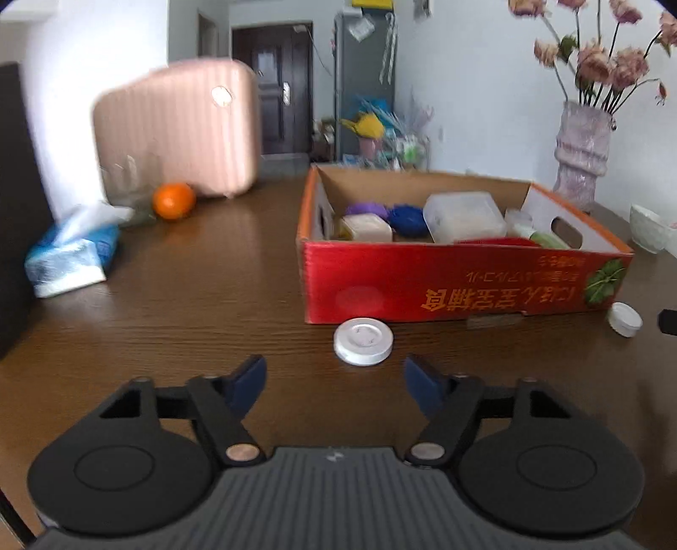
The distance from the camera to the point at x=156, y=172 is 0.45 m.
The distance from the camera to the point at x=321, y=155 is 4.00 m.
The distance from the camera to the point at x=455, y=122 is 1.56 m.
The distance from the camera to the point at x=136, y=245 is 0.37 m.
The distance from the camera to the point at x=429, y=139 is 1.95 m.
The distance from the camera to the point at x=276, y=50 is 3.63 m.
